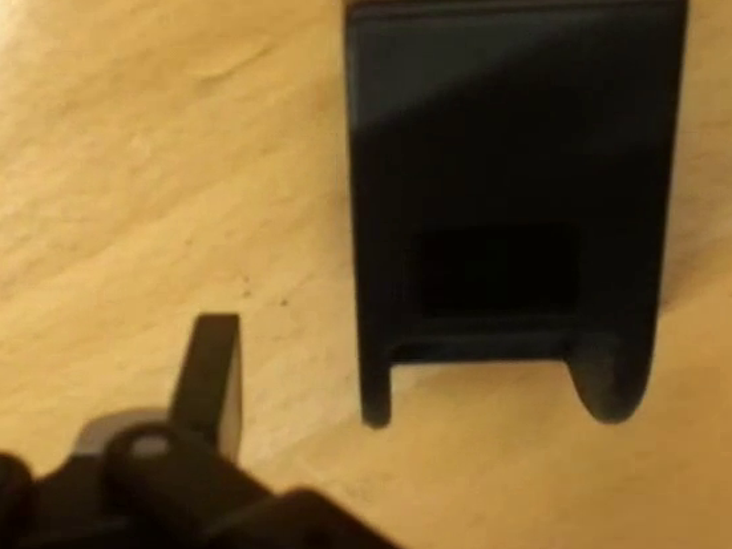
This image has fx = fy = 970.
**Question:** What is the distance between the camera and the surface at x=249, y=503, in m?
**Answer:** 0.101 m

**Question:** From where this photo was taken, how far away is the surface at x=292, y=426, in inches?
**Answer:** 8.3 in

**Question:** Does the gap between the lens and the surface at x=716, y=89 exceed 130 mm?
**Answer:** yes

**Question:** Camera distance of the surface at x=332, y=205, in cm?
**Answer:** 18.7 cm

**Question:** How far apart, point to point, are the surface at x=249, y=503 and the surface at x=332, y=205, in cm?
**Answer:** 9.4 cm

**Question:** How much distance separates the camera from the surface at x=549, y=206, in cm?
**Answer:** 13.8 cm

